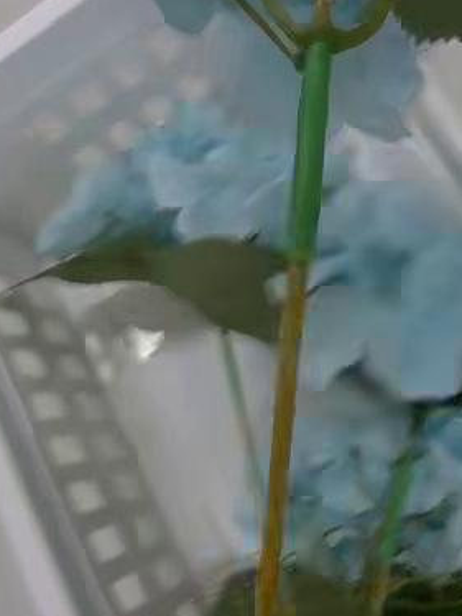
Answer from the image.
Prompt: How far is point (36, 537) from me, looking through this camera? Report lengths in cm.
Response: Approximately 28.1 centimetres.

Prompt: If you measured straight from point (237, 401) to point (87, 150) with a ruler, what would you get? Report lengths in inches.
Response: Approximately 6.9 inches.

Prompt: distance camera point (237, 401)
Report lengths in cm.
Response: Approximately 36.8 centimetres.

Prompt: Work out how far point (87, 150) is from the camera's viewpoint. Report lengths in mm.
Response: Approximately 395 millimetres.

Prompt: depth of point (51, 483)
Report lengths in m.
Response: Approximately 0.306 metres.

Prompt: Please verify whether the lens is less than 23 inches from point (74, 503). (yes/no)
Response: Yes.

